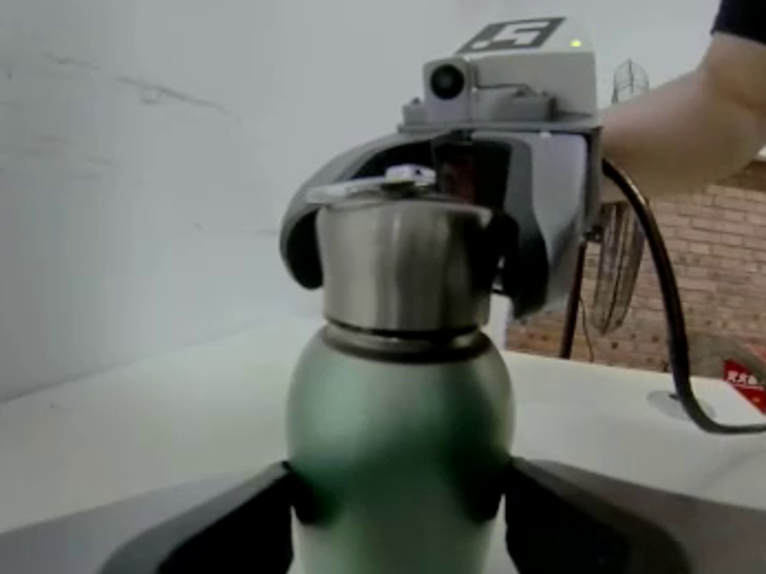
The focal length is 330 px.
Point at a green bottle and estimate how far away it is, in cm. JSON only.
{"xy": [400, 391], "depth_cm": 8.4}
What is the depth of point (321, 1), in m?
0.443
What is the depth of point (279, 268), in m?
0.478
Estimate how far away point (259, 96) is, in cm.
38.8
